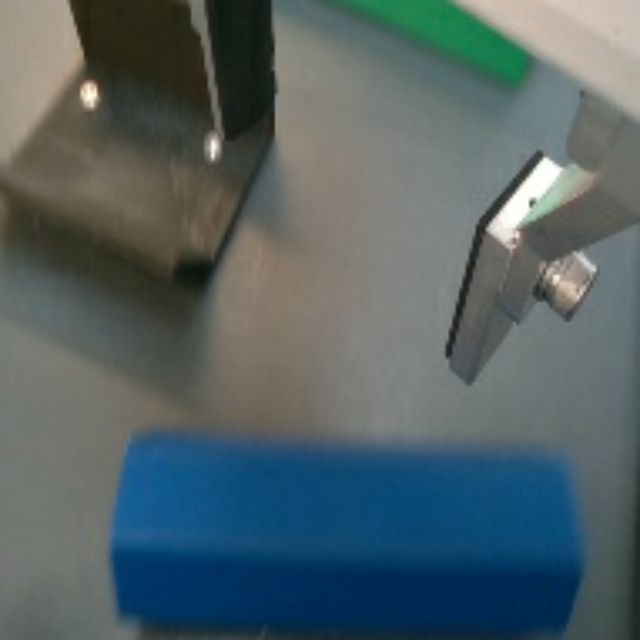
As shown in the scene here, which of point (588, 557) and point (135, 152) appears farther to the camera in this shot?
point (135, 152)

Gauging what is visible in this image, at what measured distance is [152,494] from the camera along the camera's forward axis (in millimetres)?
166

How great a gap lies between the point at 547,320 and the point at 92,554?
21.7cm

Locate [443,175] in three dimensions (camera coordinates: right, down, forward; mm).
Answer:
(69, -60, 290)

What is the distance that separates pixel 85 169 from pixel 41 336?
7.3cm

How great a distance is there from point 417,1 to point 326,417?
211 mm

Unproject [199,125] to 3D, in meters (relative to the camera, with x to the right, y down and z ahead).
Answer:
(-0.066, -0.080, 0.287)

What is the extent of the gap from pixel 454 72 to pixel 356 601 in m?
0.254

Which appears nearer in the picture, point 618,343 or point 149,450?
point 149,450

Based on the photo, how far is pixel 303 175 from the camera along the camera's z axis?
286 millimetres

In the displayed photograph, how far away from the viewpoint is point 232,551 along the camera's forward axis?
16.1 centimetres

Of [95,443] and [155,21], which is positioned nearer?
[95,443]

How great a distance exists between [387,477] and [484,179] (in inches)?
6.63

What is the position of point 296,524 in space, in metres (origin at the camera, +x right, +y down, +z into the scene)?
(-0.007, 0.048, 0.165)

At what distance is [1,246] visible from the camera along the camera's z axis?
0.844ft

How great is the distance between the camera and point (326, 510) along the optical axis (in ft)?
0.547

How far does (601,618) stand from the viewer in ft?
0.656

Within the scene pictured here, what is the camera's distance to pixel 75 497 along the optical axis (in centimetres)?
21.0

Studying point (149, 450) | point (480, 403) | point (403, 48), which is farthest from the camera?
point (403, 48)

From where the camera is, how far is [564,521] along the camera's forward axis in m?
0.169

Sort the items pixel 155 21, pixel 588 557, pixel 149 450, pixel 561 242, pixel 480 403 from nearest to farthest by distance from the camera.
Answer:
pixel 561 242
pixel 149 450
pixel 588 557
pixel 480 403
pixel 155 21

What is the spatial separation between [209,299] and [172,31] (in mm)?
109

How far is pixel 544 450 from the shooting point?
227 millimetres
